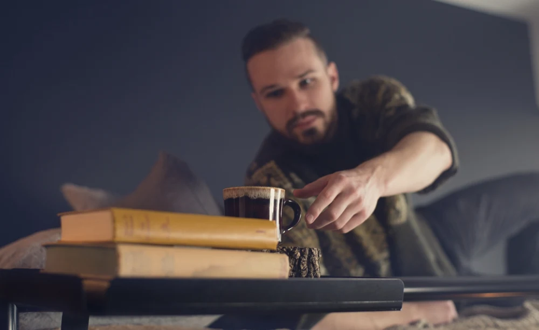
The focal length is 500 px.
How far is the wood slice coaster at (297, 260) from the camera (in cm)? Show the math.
Endpoints: (262, 251), (321, 253)
Actual size ≈ 7.7 cm
Size in the image = √((321 − 262)² + (253 − 251)²) = 59 px
Distance from the camera = focal length × actual size ÷ size in the image = 500 × 7.7 ÷ 59 = 65.3 cm
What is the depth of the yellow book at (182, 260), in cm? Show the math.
Endpoints: (45, 260), (289, 263)
Actual size ≈ 25.4 cm
Size in the image = √((289 − 45)² + (263 − 260)²) = 244 px
Distance from the camera = focal length × actual size ÷ size in the image = 500 × 25.4 ÷ 244 = 52.0 cm
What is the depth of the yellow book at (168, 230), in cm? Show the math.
Endpoints: (61, 225), (277, 232)
Actual size ≈ 23.5 cm
Size in the image = √((277 − 61)² + (232 − 225)²) = 216 px
Distance from the camera = focal length × actual size ÷ size in the image = 500 × 23.5 ÷ 216 = 54.4 cm
